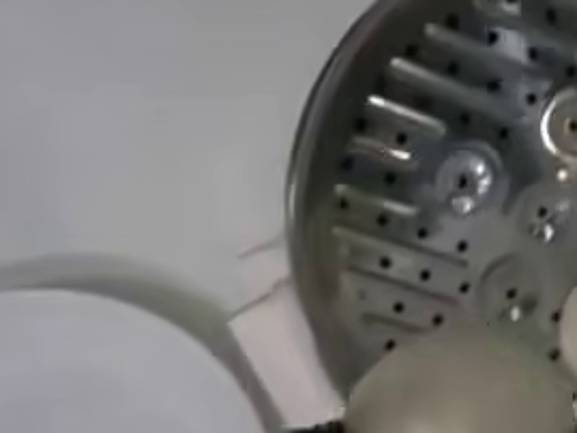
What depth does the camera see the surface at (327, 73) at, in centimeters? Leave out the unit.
31.9
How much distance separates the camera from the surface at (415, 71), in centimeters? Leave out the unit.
38.4
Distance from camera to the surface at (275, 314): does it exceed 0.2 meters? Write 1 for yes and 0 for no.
1
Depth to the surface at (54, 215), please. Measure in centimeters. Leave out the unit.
53.6
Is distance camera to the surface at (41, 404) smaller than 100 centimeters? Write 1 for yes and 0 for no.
1
